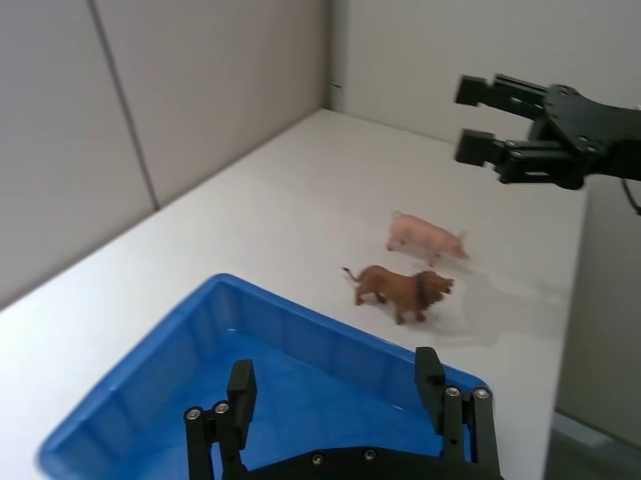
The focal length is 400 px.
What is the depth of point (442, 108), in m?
0.690
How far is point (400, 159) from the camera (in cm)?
66.1
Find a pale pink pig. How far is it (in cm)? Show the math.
Position in the image: (408, 229)
Edges: (390, 228), (467, 257)
Size in pixels = sqrt((467 - 390)^2 + (257 - 228)^2) = 82 px
Real size ≈ 9.2 cm
Distance from the camera = focal length * real size / size in pixels = 400 * 9.2 / 82 = 44.9 cm
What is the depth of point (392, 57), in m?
0.688
